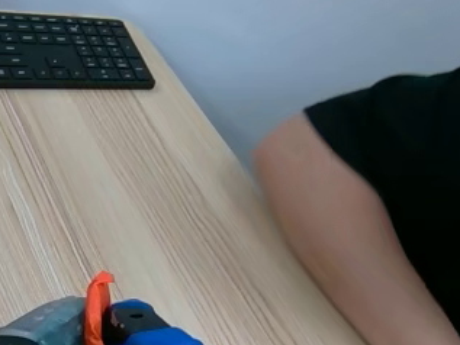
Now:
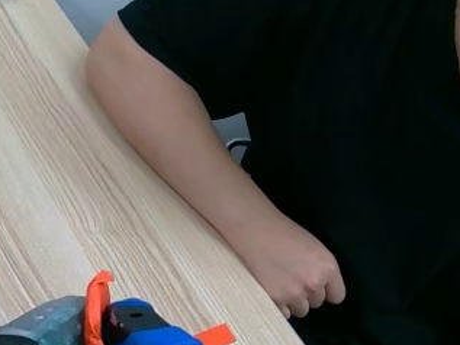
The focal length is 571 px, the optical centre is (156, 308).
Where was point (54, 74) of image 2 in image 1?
[197, 180]
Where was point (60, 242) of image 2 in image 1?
out of view
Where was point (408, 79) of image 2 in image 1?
out of view
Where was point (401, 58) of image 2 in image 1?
out of view
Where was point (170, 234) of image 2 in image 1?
out of view
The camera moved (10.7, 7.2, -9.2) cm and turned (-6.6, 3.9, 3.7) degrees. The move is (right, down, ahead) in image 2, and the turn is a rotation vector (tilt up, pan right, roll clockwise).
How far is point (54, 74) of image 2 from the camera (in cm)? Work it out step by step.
In image 1: (197, 180)
Lens distortion: small
Corrected for the turn = (197, 180) rotated by (6.6, -3.9, -3.7) degrees = (148, 108)
Shift in x = 148 − 54 = 94 px
Pixels from centre = 148 − 156 = -8 px
Depth = (focal length × move right − pixels from centre × move ahead) ÷ shift = (571 × 10.7 − (-8) × (-9.2)) ÷ 94 = (6109.7 − 73.6) ÷ 94 = 6036.1 ÷ 94 = 64.2 cm
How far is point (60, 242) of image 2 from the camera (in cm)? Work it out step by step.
In image 1: out of view, so can't triangulate
Depth by eye ≈ 51.5 cm
